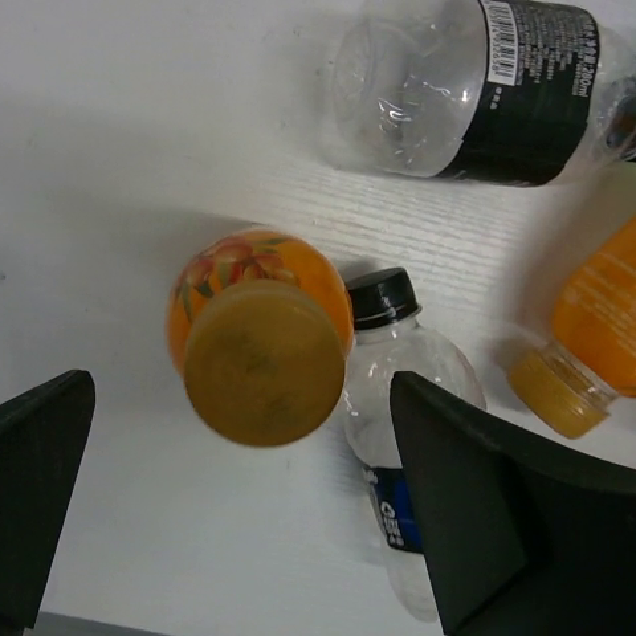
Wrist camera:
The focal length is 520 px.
- To set a block down between the labelled bottle seen at x=394, y=343 and the yellow cap seen at x=264, y=367 in the image, which side of the yellow cap seen at x=264, y=367 should it go on, left or right?
- Right
- Which of the labelled bottle seen at x=394, y=343 or the yellow cap seen at x=264, y=367 does not have the other one to its left, from the camera's view?
- The yellow cap
